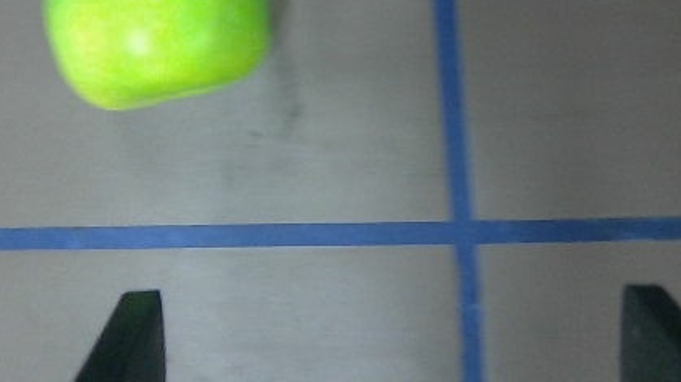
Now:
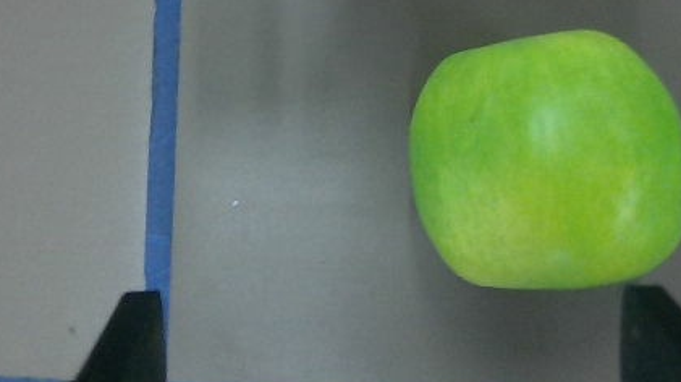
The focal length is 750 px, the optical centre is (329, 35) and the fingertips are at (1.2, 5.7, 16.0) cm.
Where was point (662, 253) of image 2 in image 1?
[217, 63]
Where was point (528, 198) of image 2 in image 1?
[86, 20]
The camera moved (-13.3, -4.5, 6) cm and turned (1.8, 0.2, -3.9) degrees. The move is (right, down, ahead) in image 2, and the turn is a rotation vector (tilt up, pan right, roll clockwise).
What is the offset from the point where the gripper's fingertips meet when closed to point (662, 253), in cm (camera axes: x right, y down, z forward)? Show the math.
Match in image 1: (217, 63)
Lens distortion: small
With the camera's turn undone = (217, 63) rotated by (-1.8, -0.2, 3.9) degrees = (212, 79)
Shift in x = 212 - 662 = -450 px
Pixels from centre = 212 - 329 = -117 px
Depth = (focal length * move right - pixels from centre * move ahead) / shift = (750 * (-13.3) - (-117) * 6) / (-450) = (-9975 - (-702)) / (-450) = -9273 / (-450) = 20.6 cm
Right of the camera = (x - centre x) * depth / focal length = (662 - 329) * 20.6 / 750 = 9.1 cm
Down from the camera = (y - centre y) * depth / focal length = (253 - 35) * 20.6 / 750 = 6.0 cm
From the fingertips = (right, down, depth) - fingertips = (9.1, 6.0, 20.6) - (1.2, 5.7, 16.0) = (7.9, 0.3, 4.6) cm
Would closing now pinch that exact spot? no
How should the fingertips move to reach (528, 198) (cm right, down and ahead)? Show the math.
Match in image 1: (86, 20)
Lens distortion: small
With the camera's turn undone = (86, 20) rotated by (-1.8, -0.2, 3.9) degrees = (84, 27)
Shift in x = 84 - 528 = -444 px
Pixels from centre = 84 - 329 = -245 px
Depth = (focal length * move right - pixels from centre * move ahead) / shift = (750 * (-13.3) - (-245) * 6) / (-444) = (-9975 - (-1470)) / (-444) = -8505 / (-444) = 19.2 cm
Right of the camera = (x - centre x) * depth / focal length = (528 - 329) * 19.2 / 750 = 5.1 cm
Down from the camera = (y - centre y) * depth / focal length = (198 - 35) * 19.2 / 750 = 4.2 cm
From the fingertips = (right, down, depth) - fingertips = (5.1, 4.2, 19.2) - (1.2, 5.7, 16.0) = (3.9, -1.5, 3.2) cm
Would closing now pinch that exact spot? no
